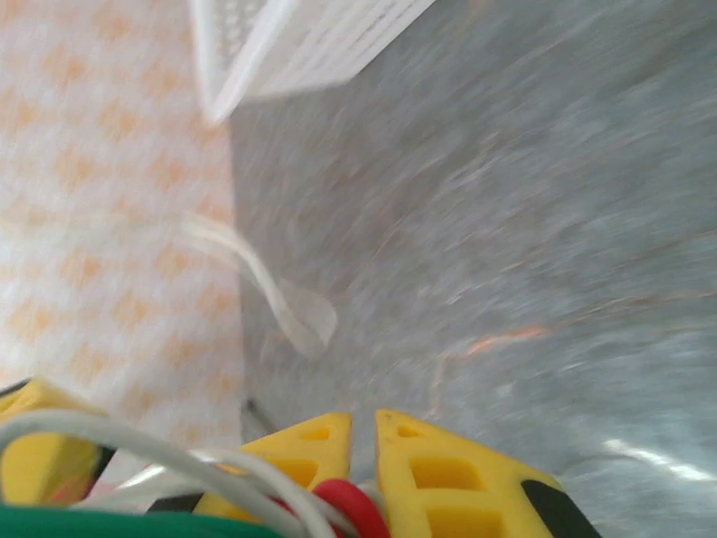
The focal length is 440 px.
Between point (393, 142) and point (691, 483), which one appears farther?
point (393, 142)

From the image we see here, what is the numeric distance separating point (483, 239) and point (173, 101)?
630 mm

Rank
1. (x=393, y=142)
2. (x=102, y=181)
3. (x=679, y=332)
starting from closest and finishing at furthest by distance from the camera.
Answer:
(x=679, y=332) → (x=393, y=142) → (x=102, y=181)

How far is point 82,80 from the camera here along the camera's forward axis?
62.3cm

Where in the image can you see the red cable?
(342, 504)

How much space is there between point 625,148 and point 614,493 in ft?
0.446

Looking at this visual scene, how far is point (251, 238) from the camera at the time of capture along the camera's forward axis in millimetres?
614

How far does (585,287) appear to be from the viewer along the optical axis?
0.180 m

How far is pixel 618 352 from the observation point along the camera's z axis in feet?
0.554

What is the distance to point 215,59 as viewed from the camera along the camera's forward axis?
0.987 feet

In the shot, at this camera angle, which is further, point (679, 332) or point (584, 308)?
point (584, 308)

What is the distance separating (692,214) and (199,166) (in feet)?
2.262

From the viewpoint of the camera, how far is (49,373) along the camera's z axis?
0.615m

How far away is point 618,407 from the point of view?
17.0cm

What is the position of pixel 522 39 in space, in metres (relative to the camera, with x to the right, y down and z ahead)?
(0.072, -0.102, 0.196)

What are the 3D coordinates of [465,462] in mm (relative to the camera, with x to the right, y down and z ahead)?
(16, 32, 70)

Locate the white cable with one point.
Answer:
(168, 448)

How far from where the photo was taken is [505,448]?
224 millimetres

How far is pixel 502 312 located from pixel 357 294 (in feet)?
0.493
